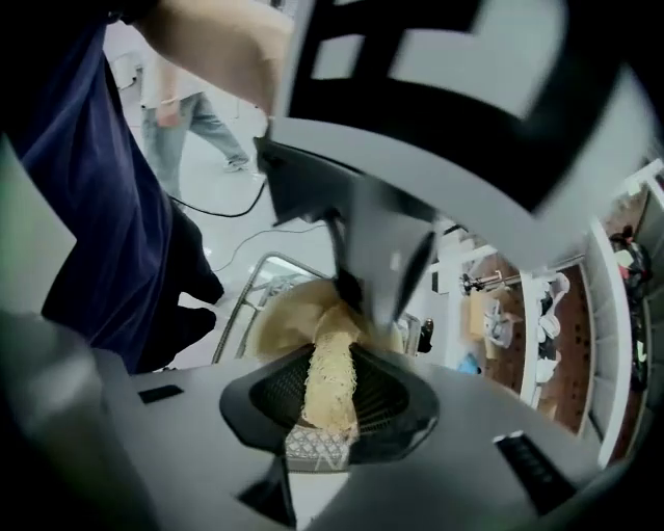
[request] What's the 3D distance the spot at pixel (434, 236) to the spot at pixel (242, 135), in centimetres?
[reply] 185.7 centimetres.
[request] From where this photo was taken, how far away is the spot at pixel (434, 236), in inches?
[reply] 4.0 inches.
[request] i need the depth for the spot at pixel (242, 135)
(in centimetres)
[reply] 113.4 centimetres.
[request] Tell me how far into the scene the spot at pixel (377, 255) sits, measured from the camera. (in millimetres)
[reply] 64 millimetres.
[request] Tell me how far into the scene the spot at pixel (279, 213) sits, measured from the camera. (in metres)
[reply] 0.073 metres.
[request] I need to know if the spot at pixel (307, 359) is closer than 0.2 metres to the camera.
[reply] Yep.
